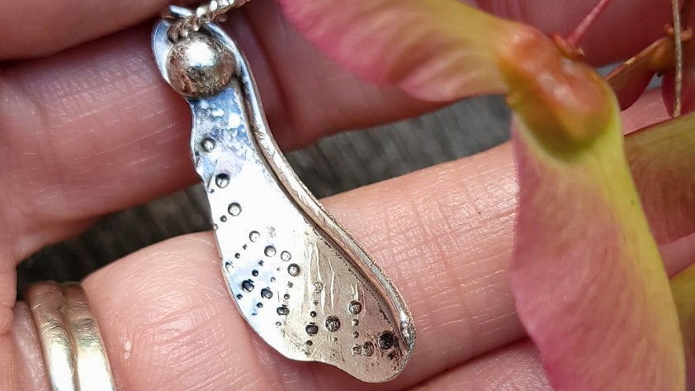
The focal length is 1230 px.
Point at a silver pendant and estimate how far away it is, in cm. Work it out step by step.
Location: (277, 216)
Endpoints: (168, 14), (366, 381)
Span in pixels = sqrt((366 - 168)^2 + (381 - 14)^2) = 417 px
Actual span: about 3.4 cm
Distance = focal length * actual span / span in pixels = 1230 * 3.4 / 417 = 10.0 cm
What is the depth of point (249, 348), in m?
0.100
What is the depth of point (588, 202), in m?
0.070
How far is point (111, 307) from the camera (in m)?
0.101
